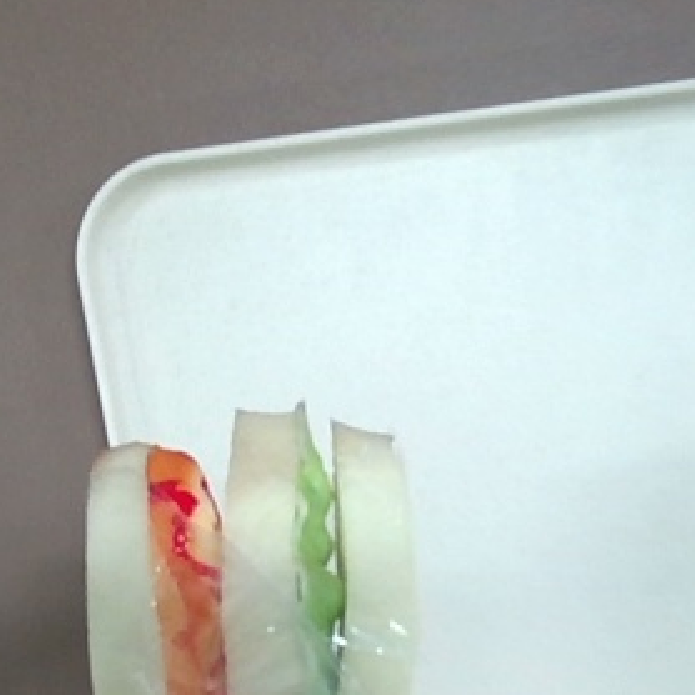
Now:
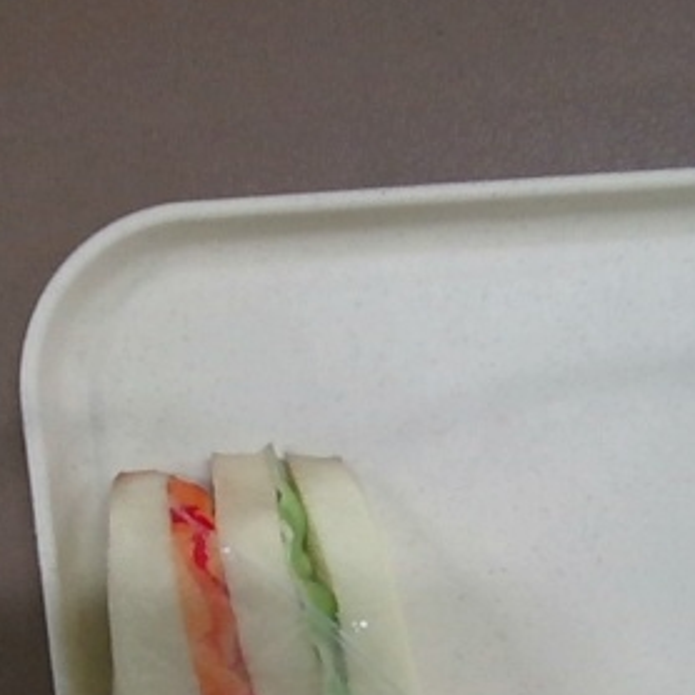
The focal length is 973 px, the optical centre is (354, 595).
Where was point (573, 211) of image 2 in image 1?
[394, 142]
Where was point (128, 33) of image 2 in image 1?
[121, 52]
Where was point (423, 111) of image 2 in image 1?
[301, 87]
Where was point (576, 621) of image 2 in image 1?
[418, 393]
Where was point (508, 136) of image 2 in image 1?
[353, 99]
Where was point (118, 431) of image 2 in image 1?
[134, 295]
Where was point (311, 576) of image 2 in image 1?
moved
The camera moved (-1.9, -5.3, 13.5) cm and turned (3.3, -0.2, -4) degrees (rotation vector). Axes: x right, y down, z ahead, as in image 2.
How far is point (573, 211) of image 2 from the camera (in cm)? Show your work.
Same point in image 1: (394, 142)
Lens distortion: small
Without the rotation = (394, 142) rotated by (-3.3, 0.2, 4) degrees = (425, 212)
Shift in x = 425 − 573 = -148 px
Pixels from centre = 425 − 354 = 71 px
Depth = (focal length × move right − pixels from centre × move ahead) ÷ shift = (973 × (-1.9) − 71 × 13.5) ÷ (-148) = (-1848.7 − 958.5) ÷ (-148) = -2807.2 ÷ (-148) = 19.0 cm
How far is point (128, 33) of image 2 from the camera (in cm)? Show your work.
Same point in image 1: (121, 52)
Lens distortion: small
Without the rotation = (121, 52) rotated by (-3.3, 0.2, 4) degrees = (167, 109)
Shift in y = 109 − 33 = 76 px
Pixels from centre = 109 − 595 = -486 px
Depth = (focal length × move down − pixels from centre × move ahead) ÷ shift = (973 × (-5.3) − (-486) × 13.5) ÷ 76 = (-5156.9 − (-6561)) ÷ 76 = 1404.1 ÷ 76 = 18.5 cm
